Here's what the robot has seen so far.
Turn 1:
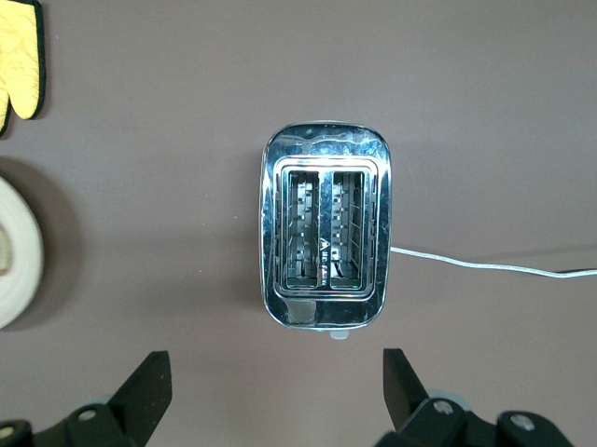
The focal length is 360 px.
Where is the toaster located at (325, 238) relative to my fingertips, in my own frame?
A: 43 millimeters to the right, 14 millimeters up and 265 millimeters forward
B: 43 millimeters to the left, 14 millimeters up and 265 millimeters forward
A
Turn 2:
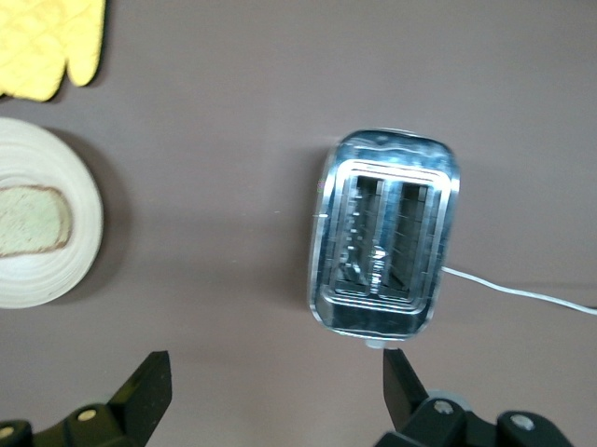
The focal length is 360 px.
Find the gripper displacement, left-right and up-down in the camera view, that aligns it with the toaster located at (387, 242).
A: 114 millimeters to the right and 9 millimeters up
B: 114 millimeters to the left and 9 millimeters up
A
